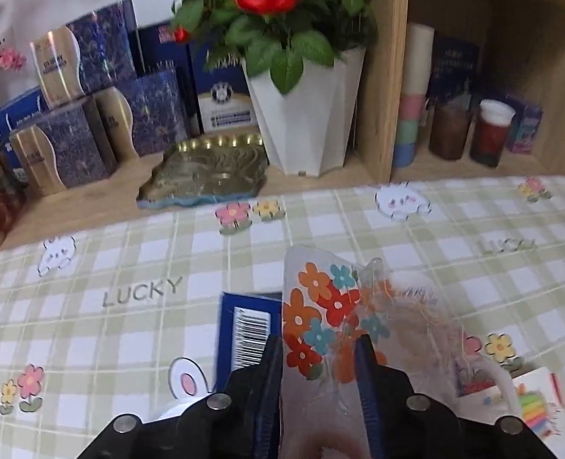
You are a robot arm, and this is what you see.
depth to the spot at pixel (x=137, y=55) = 48.0 centimeters
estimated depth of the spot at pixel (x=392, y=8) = 29.1 centimeters
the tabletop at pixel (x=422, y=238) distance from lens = 32.2 centimeters
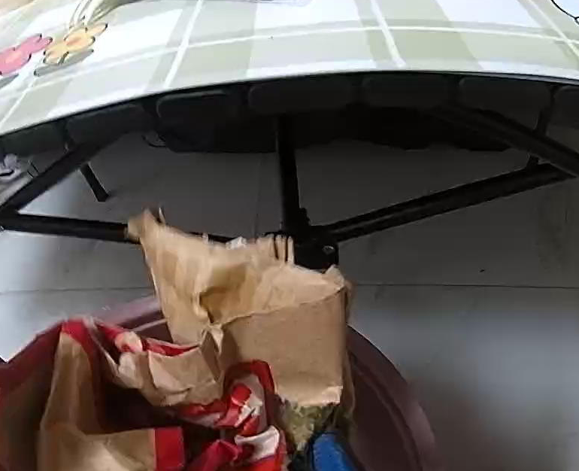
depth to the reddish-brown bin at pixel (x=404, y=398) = 21.5 centimeters
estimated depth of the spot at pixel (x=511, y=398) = 53.3 centimeters
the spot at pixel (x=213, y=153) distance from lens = 88.3 centimeters
